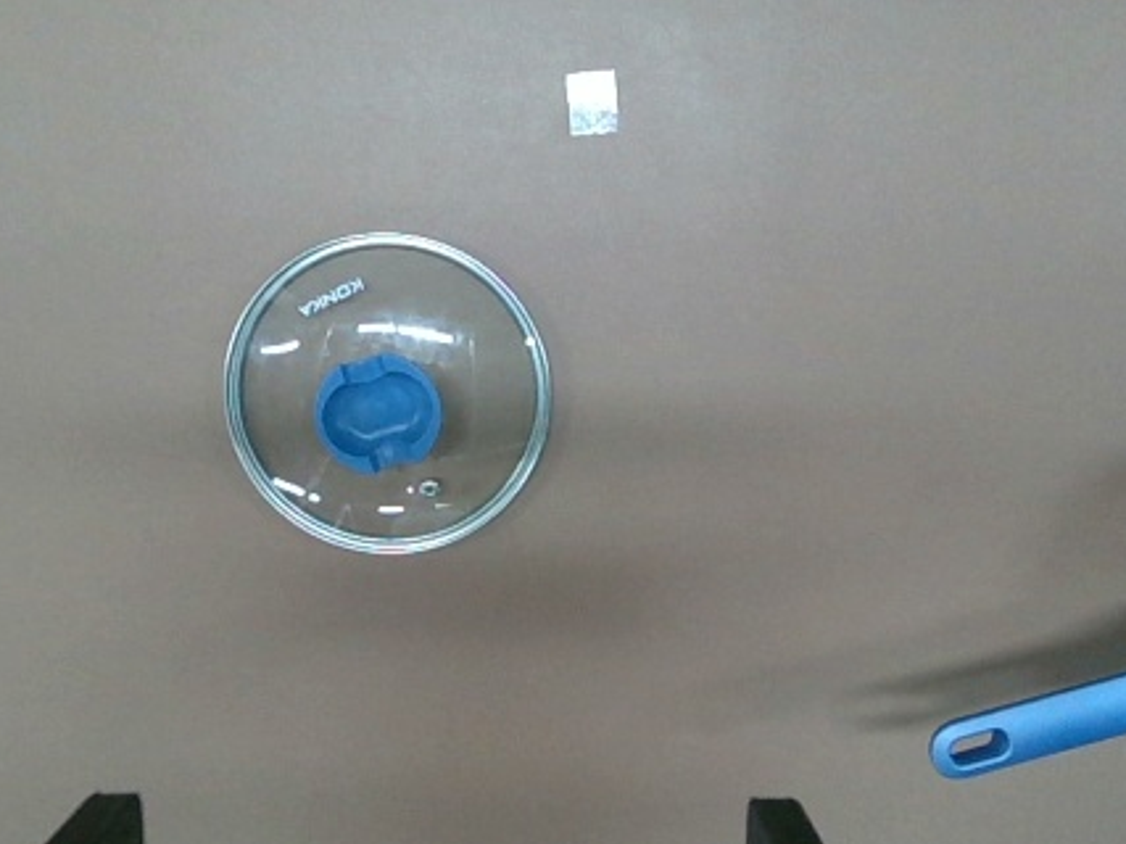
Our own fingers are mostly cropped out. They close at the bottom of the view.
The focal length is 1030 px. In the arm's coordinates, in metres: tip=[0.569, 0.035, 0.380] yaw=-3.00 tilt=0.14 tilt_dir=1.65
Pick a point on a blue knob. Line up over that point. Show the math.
Blue knob: at (381, 404)
Going straight down, the gripper lands at: (501, 384)
Gap right in the picture: about -0.056 m
Gap up in the picture: about 0.001 m
Picture right, in the arm's axes = (cos(yaw), sin(yaw)) = (cos(-3.00), sin(-3.00)) = (-0.990, -0.141)
Picture up, in the arm's axes = (-sin(yaw), cos(yaw)) = (0.141, -0.990)
Move = gap right * picture right + gap up * picture up = -0.056 * (-0.990, -0.141) + 0.001 * (0.141, -0.990) = (0.056, 0.007) m
Target = tip + move = (0.569, 0.035) + (0.056, 0.007) = (0.625, 0.042) m
Distance to move = sqrt(0.056^2 + 0.007^2) = 0.056 m
Lined up before the move (within 0.02 m)? 0.056 >= 0.02, so no
